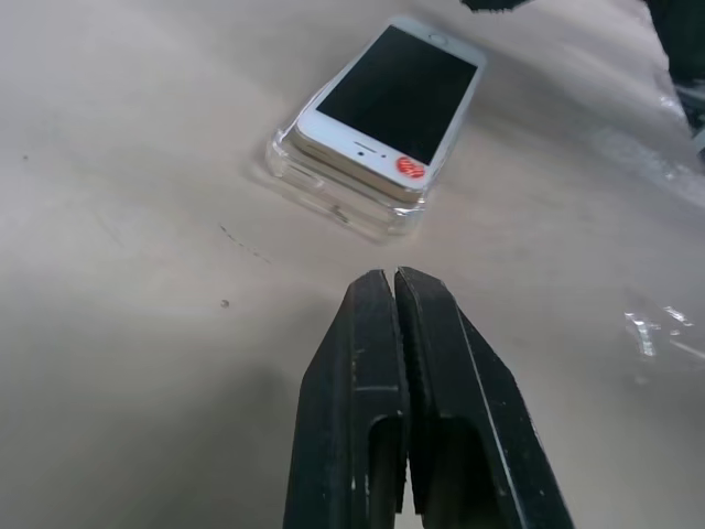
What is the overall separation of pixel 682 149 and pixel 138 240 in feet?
1.019

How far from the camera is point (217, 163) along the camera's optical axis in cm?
14.6

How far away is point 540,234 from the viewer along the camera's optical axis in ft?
0.568

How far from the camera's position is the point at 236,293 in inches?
4.58

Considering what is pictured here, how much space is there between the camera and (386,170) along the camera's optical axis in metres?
0.150

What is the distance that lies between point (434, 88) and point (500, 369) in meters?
0.156

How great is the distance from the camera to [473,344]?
0.222 ft

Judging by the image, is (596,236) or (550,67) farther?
(550,67)

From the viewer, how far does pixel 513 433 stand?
5.7 centimetres

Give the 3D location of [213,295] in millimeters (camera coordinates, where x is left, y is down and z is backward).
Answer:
(37, 8, -114)

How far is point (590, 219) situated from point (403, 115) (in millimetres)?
96

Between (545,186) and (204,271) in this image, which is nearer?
(204,271)

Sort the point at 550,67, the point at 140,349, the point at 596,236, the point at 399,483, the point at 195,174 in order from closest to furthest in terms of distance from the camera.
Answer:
the point at 399,483 → the point at 140,349 → the point at 195,174 → the point at 596,236 → the point at 550,67

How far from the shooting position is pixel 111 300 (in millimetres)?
105

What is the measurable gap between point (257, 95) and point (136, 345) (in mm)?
115

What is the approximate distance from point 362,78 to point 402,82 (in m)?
0.018

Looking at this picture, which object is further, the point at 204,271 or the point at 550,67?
the point at 550,67

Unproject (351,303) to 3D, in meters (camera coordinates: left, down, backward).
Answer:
(0.000, 0.007, -0.076)

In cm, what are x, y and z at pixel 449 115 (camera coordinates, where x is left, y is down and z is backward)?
(-4.0, -6.3, -18.0)

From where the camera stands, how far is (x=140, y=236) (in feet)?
0.388

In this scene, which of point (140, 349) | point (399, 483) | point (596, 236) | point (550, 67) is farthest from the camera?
point (550, 67)

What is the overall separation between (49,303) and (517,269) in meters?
0.143

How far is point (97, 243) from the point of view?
0.372ft
